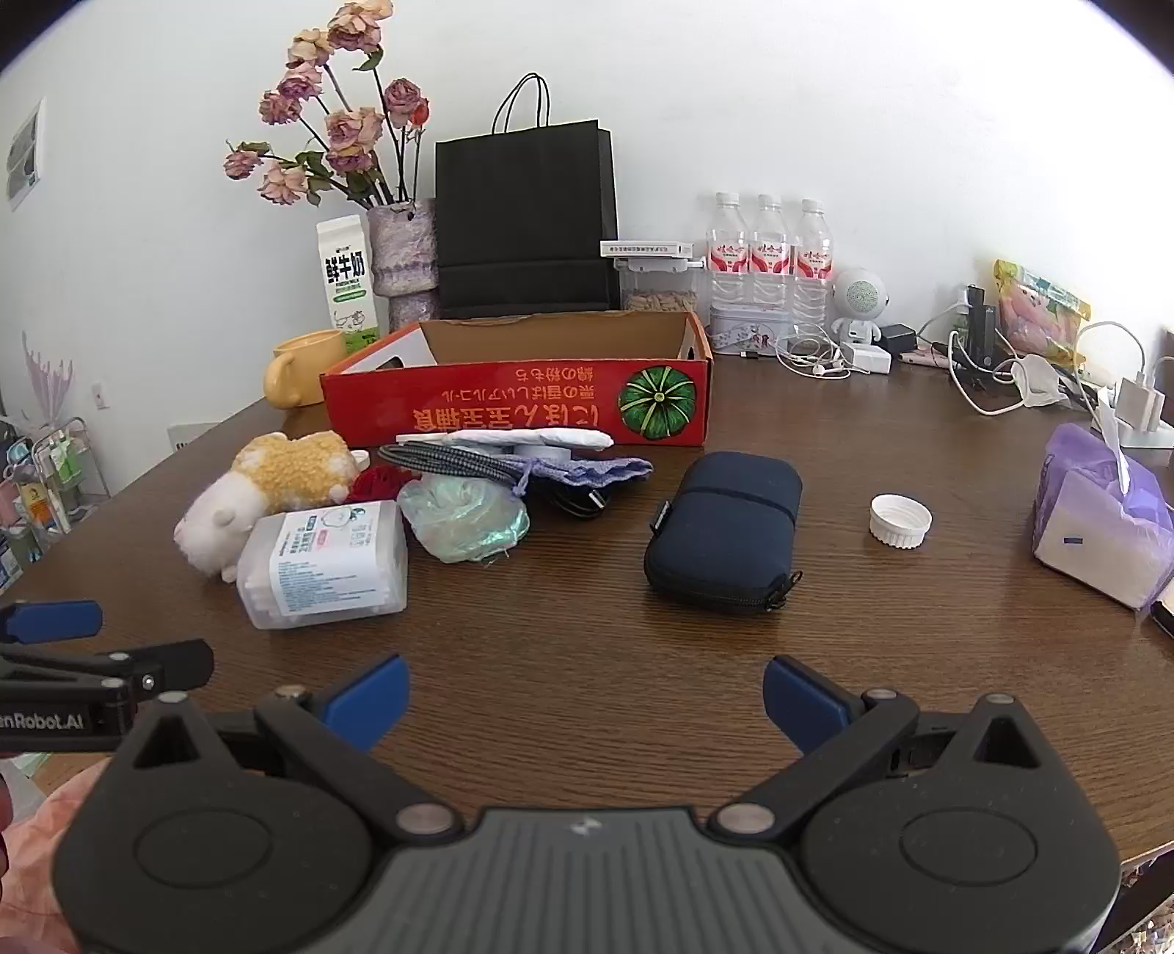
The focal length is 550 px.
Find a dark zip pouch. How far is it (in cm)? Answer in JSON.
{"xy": [723, 541], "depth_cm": 26.0}
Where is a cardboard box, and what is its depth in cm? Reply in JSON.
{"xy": [629, 376], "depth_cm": 39.4}
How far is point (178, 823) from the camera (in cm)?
4.3
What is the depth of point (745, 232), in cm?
68.1
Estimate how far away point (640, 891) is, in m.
0.04
